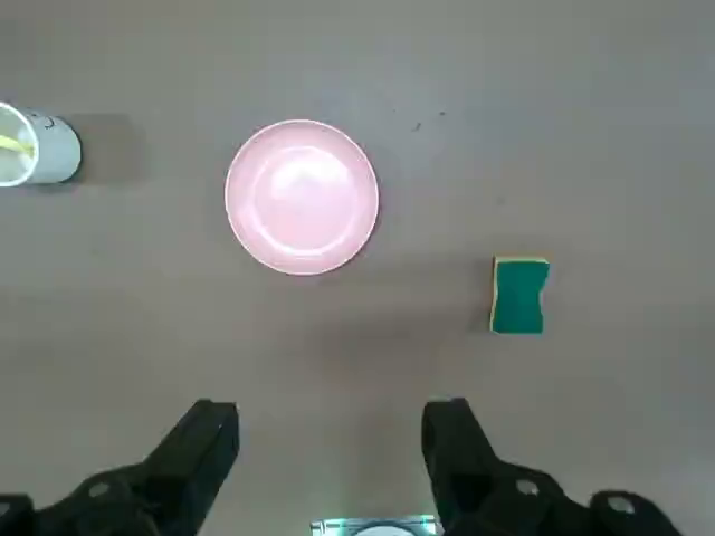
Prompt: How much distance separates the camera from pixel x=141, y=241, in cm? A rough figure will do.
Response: Around 60 cm

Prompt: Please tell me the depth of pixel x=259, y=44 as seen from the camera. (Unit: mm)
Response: Around 542 mm

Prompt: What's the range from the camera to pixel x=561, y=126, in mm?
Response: Around 552 mm

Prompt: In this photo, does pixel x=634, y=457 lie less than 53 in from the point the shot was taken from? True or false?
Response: True

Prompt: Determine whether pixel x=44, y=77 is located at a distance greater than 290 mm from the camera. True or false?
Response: True

